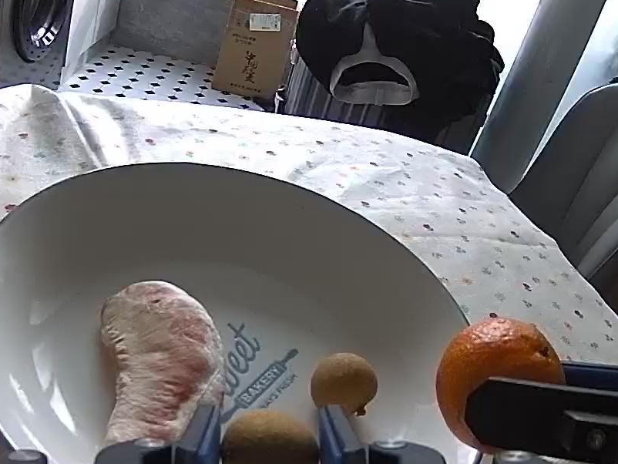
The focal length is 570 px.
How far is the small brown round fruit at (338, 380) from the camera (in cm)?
23.3
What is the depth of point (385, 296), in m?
0.27
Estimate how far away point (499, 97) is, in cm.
123.8
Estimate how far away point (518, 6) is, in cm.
133.8
